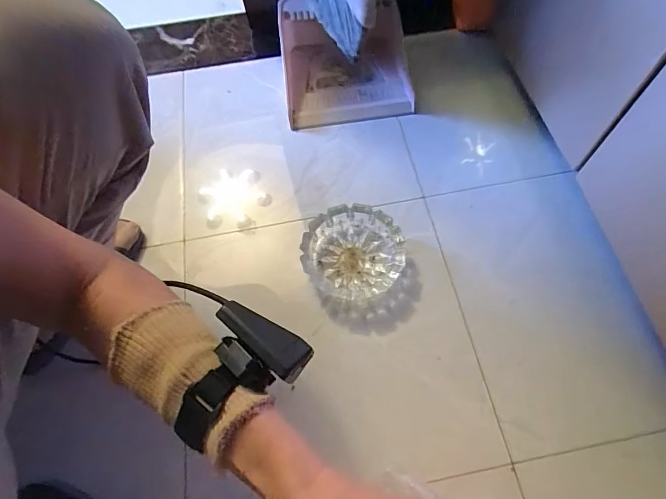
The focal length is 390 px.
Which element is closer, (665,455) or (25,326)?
(25,326)

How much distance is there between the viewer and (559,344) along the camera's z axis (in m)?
0.52

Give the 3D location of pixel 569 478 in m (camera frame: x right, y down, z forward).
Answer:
(0.288, 0.279, 0.460)

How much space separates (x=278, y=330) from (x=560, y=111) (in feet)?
3.56

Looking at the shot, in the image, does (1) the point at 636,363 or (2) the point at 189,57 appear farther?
(2) the point at 189,57

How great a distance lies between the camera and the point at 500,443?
47.7cm

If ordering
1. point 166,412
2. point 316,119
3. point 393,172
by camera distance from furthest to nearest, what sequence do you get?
point 316,119, point 393,172, point 166,412

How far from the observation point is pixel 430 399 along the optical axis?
512 millimetres

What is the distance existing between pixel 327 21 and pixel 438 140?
30.3 centimetres

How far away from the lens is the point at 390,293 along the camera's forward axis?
57.6 cm

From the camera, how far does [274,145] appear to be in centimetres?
72.5

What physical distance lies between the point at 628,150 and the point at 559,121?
66.0 cm

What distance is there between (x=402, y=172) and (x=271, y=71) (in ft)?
1.27

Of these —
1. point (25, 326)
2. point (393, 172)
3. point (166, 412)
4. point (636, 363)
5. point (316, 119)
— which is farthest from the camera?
point (316, 119)

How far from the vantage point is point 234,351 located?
0.849ft

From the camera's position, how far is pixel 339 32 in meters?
0.71

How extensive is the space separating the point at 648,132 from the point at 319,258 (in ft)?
1.49

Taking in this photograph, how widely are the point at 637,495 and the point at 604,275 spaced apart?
28.2cm

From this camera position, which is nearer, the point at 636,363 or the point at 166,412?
the point at 166,412

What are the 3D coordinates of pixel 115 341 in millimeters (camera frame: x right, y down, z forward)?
(-147, 63, 271)

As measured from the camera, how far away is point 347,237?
622mm

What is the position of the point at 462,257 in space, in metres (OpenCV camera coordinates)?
(0.218, 0.014, 0.643)

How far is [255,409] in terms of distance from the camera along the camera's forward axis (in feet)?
0.81
